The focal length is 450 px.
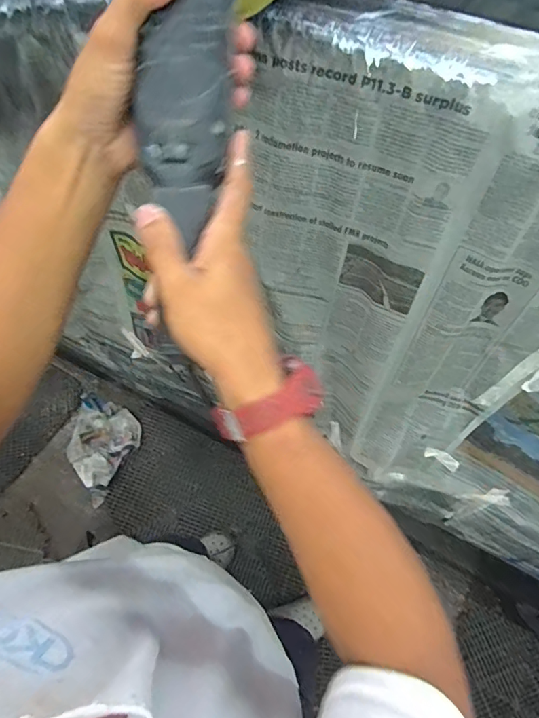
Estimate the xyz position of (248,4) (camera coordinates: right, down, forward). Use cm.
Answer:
(-1.8, -30.3, 38.8)

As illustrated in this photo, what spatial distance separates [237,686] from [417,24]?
1.796 ft

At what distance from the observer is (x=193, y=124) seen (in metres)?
0.30

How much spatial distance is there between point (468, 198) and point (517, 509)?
1.582 ft

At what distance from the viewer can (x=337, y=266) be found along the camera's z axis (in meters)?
0.55

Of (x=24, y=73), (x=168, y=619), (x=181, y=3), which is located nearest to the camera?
(x=181, y=3)

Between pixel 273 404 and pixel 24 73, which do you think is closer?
pixel 273 404

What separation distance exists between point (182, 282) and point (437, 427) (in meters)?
0.48

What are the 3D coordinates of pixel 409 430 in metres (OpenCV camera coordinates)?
(0.202, 0.103, 0.657)

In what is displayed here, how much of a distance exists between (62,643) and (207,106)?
354mm

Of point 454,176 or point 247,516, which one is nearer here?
point 454,176

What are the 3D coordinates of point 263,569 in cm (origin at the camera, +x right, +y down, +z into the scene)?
(-1.8, 66.5, 143.8)

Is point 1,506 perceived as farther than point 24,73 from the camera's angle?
Yes

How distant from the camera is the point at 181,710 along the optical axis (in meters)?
0.27

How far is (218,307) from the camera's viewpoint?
0.29 meters

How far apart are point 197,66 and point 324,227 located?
0.26 m

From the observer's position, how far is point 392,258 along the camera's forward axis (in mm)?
511

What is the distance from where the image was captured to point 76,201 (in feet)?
1.13

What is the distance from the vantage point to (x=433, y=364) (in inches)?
22.60

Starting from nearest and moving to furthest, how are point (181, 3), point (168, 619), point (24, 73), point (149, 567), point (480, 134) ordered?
point (181, 3), point (168, 619), point (480, 134), point (149, 567), point (24, 73)

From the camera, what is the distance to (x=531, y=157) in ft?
1.29

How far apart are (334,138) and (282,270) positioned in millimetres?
168

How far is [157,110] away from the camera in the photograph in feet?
0.99
